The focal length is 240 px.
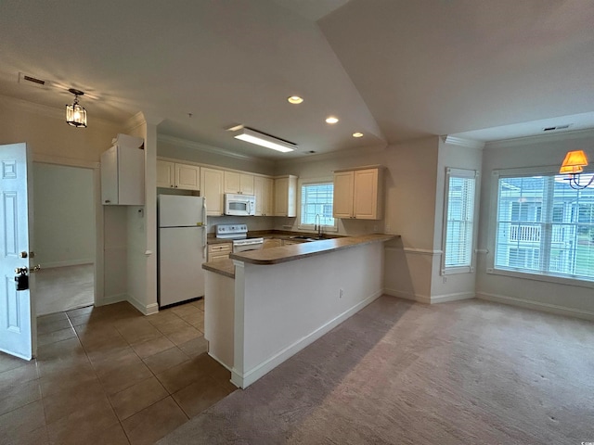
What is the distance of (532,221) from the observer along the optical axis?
402 cm

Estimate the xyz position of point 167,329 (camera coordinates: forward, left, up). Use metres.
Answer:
(3.08, 1.63, -1.35)

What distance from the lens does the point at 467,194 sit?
434cm

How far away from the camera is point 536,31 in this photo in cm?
211

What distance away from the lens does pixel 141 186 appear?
137 inches

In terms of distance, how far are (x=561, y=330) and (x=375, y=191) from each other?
3.14 m

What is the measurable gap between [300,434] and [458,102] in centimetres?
387

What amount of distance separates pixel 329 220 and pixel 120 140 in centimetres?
400

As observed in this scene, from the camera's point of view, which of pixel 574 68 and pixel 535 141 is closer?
pixel 574 68

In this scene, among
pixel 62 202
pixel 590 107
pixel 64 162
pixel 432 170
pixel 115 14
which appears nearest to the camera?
pixel 115 14

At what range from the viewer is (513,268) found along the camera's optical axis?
4.17 metres

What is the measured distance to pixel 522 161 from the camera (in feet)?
13.4

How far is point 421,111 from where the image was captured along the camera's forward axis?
340 centimetres

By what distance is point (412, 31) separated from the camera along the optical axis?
2.26 m

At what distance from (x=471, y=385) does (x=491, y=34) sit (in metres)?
3.14

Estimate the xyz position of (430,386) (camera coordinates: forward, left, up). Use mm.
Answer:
(2156, -1173, -1442)

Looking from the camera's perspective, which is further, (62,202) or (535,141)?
(62,202)

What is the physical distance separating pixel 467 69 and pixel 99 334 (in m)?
5.14

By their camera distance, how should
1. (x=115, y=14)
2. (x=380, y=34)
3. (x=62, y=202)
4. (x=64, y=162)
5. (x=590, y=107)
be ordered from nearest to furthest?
(x=115, y=14), (x=380, y=34), (x=590, y=107), (x=64, y=162), (x=62, y=202)

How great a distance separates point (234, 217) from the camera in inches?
221

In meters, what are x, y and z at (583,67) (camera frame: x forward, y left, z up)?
(2.37, -2.77, 1.50)

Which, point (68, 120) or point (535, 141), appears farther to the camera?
point (535, 141)

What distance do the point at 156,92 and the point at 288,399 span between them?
3.32 meters
